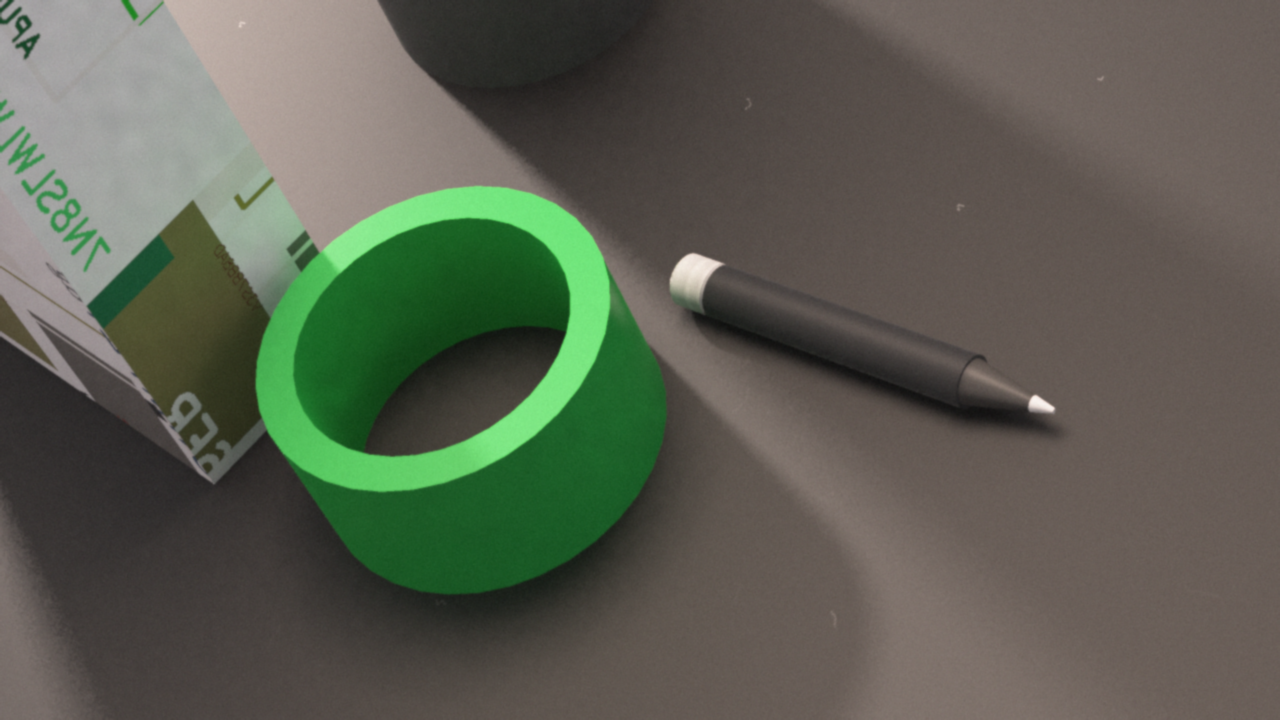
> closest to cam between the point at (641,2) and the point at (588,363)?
The point at (588,363).
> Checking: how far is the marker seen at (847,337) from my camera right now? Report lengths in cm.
Approximately 86.3 cm.
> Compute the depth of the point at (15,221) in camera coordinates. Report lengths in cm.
Approximately 83.9 cm.
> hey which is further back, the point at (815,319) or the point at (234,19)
The point at (234,19).
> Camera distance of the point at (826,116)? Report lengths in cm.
Approximately 93.0 cm.
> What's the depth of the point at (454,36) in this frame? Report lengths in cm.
Approximately 96.2 cm.
